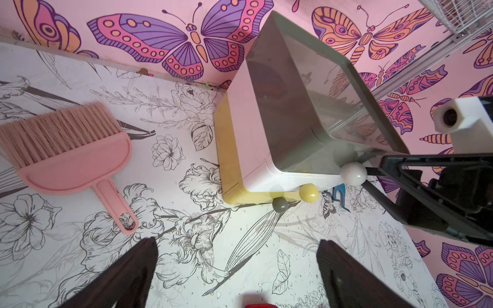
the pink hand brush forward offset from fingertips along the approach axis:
145 mm
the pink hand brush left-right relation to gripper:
Left
